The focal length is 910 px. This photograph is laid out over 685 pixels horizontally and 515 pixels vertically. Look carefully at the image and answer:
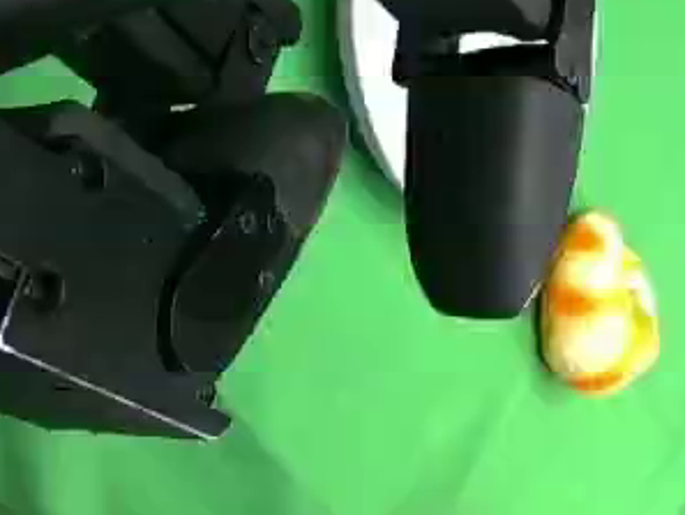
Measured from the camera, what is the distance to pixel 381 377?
0.411m

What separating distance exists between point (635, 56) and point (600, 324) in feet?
0.668

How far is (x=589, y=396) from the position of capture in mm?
569

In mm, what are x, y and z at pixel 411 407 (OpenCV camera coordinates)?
(33, 69, 429)

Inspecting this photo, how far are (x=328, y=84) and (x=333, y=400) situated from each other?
0.130 meters

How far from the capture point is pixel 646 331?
52.1cm

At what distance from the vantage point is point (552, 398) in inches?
20.92

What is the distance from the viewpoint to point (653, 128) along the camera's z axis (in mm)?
613

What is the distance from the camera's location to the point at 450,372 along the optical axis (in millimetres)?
452

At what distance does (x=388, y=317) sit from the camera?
41.1cm

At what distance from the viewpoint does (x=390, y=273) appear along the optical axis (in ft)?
1.345

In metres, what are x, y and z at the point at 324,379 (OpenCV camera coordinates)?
(-0.006, 0.049, 0.383)

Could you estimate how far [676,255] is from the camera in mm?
663

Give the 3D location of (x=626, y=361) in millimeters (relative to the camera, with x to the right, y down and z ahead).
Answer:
(161, 59, 509)

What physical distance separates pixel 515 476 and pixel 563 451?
5.4 cm
